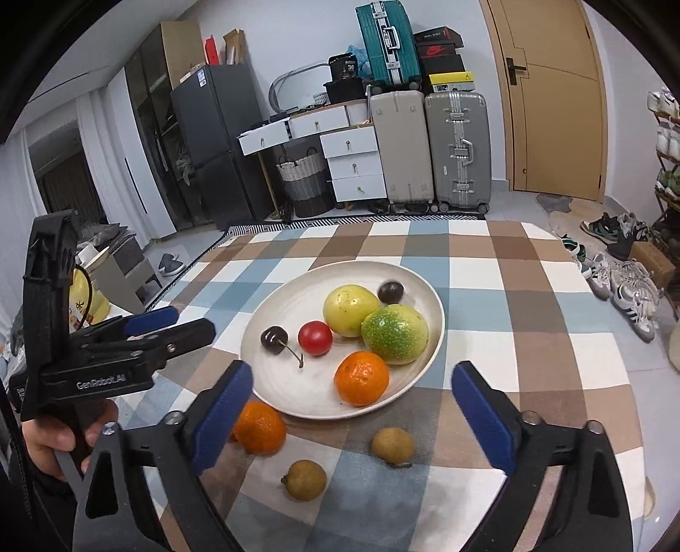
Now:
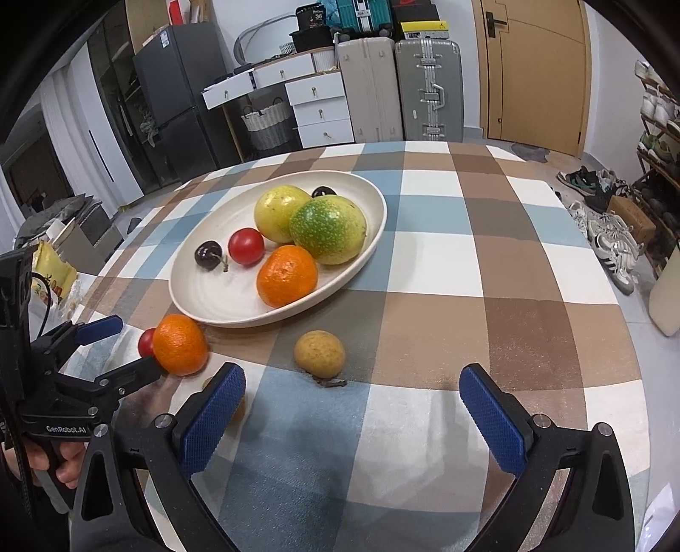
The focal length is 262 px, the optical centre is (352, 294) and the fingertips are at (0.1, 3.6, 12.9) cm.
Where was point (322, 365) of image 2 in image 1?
[395, 454]
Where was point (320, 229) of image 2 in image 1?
[394, 341]
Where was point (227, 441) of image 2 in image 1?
[306, 507]
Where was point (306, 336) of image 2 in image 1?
[383, 433]
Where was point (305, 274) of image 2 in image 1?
[381, 380]
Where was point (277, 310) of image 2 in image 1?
[357, 411]
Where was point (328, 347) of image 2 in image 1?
[402, 441]
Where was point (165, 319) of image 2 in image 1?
[248, 407]
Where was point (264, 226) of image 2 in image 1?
[333, 323]
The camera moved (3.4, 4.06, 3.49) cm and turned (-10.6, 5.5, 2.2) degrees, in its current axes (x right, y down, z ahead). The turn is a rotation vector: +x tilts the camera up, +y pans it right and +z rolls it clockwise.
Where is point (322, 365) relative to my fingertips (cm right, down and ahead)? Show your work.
In image 1: (395, 454)
Lens distortion: too large to triangulate
Estimated depth ≈ 13.2 cm
Right of the camera ≈ -1.6 cm
Down from the camera ≈ 3.7 cm
Offset = (right, down, depth) − fingertips = (-1.6, 3.7, 13.2) − (0.1, 3.6, 12.9) = (-1.7, 0.1, 0.3) cm
If I closed now, would that point be between the fingertips? yes
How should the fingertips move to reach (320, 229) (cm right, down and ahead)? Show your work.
In image 1: (394, 341)
Lens distortion: small
Corrected for the turn = (394, 341) rotated by (10.6, -5.5, -2.2) degrees = (369, 291)
Parallax in y = 291 − 229 = 62 px
Pixels from centre = 291 − 294 = -3 px
Depth = (focal length × move down − pixels from centre × move ahead) / parallax = (262 × 4.06 − (-3) × 3.49) / 62 = (1063.72 − (-10.47)) / 62 = 1074.19 / 62 = 17.3 cm
Right of the camera = (x − centre x) × depth / focal length = (320 − 352) × 17.3 / 262 = -2.1 cm
Down from the camera = (y − centre y) × depth / focal length = (229 − 294) × 17.3 / 262 = -4.3 cm
Offset = (right, down, depth) − fingertips = (-2.1, -4.3, 17.3) − (0.1, 3.6, 12.9) = (-2.2, -7.9, 4.4) cm
If I closed now, would that point be between the fingertips? no
